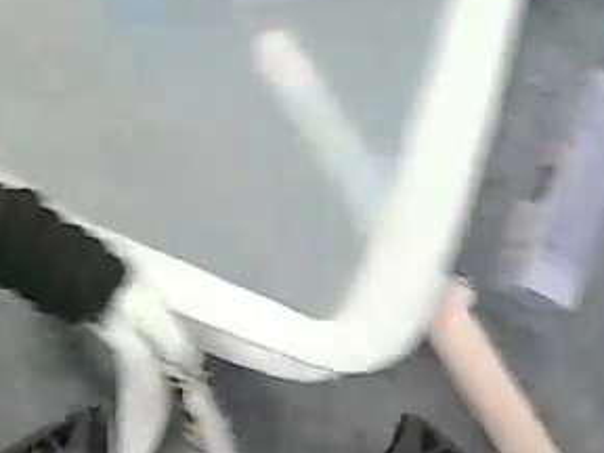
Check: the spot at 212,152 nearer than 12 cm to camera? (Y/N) N.
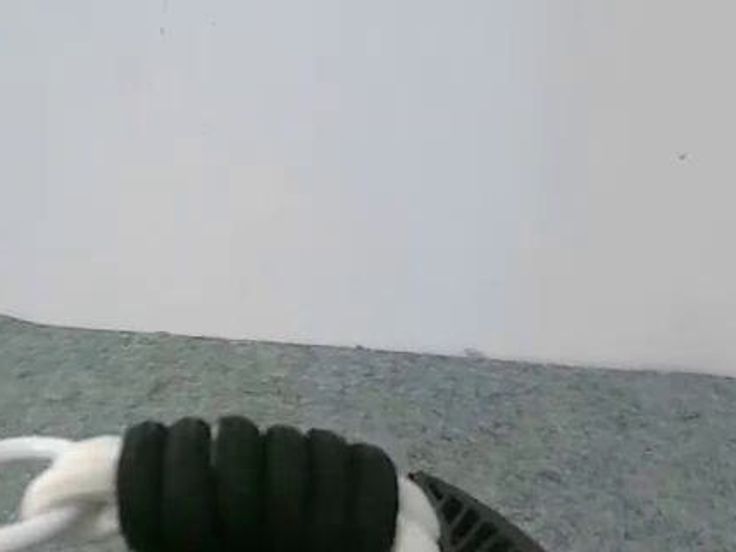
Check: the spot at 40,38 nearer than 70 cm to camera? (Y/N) Y.
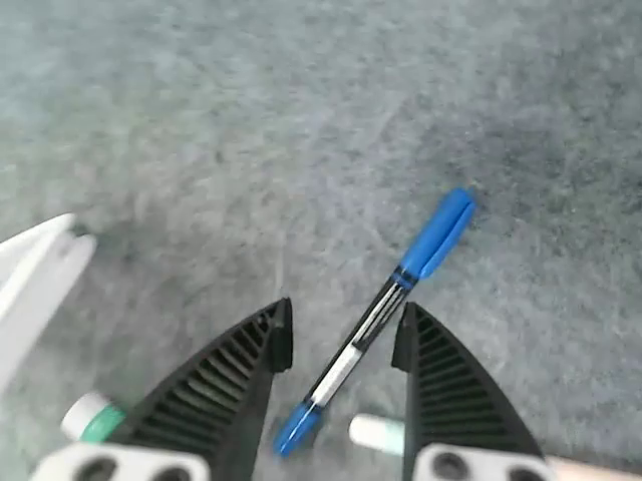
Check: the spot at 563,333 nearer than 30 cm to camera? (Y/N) Y.
